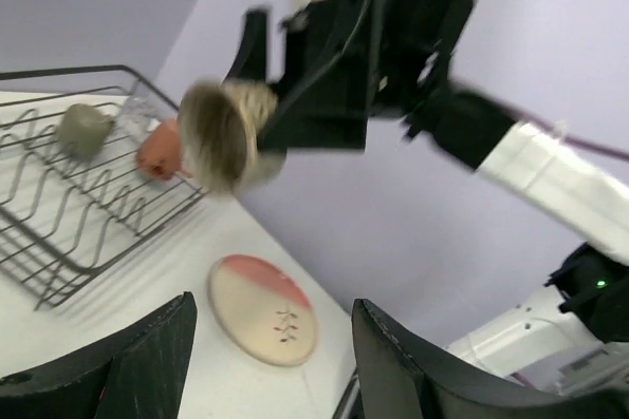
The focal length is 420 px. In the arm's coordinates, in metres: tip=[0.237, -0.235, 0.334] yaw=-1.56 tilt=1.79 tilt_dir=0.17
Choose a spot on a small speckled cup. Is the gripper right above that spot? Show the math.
Small speckled cup: pixel (221, 115)
Going straight down, the gripper lands: below the image
Error right in the image ~ -0.044 m
Error up in the image ~ 0.151 m
Image right, in the arm's axes = (cos(yaw), sin(yaw)) = (cos(-1.56), sin(-1.56)) = (0.011, -1.000)
Image up, in the arm's axes = (-sin(yaw), cos(yaw)) = (1.000, 0.011)
Move = error right * image right + error up * image up = -0.044 * (0.011, -1.000) + 0.151 * (1.000, 0.011) = (0.151, 0.046) m
New position = tip + move = (0.237, -0.235) + (0.151, 0.046) = (0.388, -0.189) m
Distance to move = sqrt(0.151**2 + 0.046**2) = 0.158 m
Lined up (within 0.02 m)? 0.158 >= 0.02, so no
